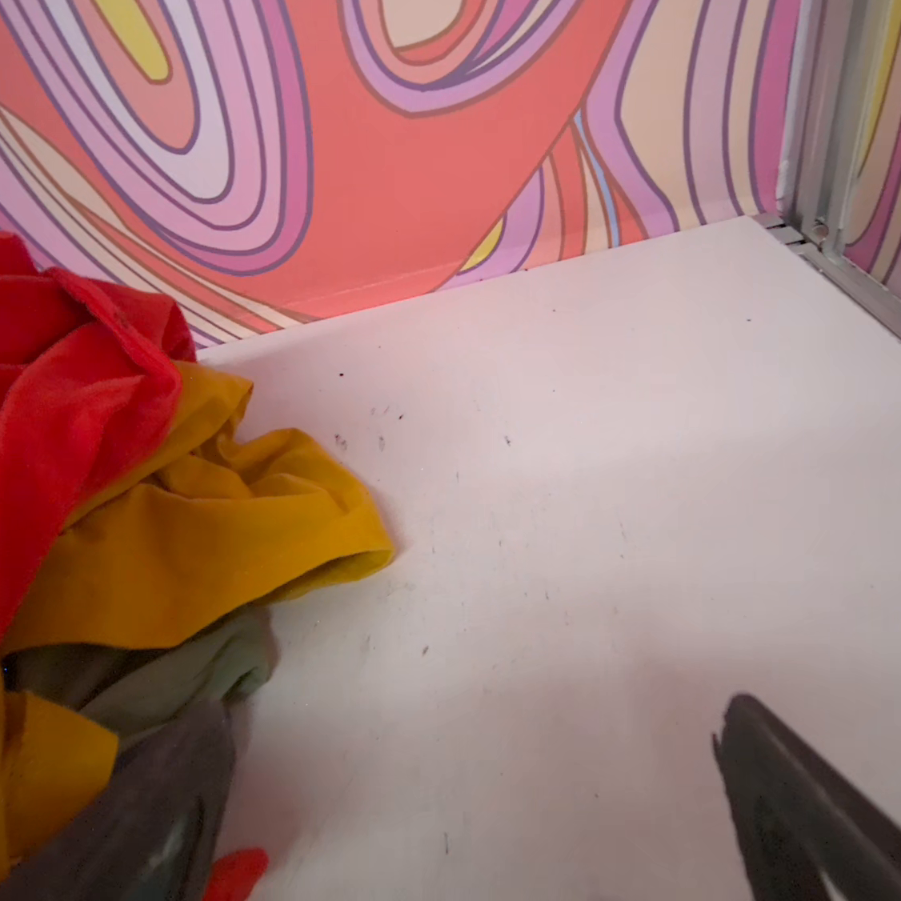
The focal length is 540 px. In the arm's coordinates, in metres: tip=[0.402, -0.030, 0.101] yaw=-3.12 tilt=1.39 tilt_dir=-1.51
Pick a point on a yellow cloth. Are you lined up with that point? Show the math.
Yellow cloth: pixel (227, 526)
Spot straight below the gripper: (532, 886)
Offset right in the image ≈ -0.106 m
Offset up in the image ≈ 0.102 m
Image right, in the arm's axes = (cos(yaw), sin(yaw)) = (cos(-3.12), sin(-3.12)) = (-1.000, -0.022)
Image up, in the arm's axes = (-sin(yaw), cos(yaw)) = (0.022, -1.000)
Move = offset right · image right + offset up · image up = -0.106 · (-1.000, -0.022) + 0.102 · (0.022, -1.000) = (0.108, -0.100) m
New position = tip + move = (0.402, -0.030) + (0.108, -0.100) = (0.510, -0.130) m
Length of the move = √(0.108² + (-0.100)²) = 0.147 m
Lined up (within 0.02 m)? 0.147 ≥ 0.02, so no
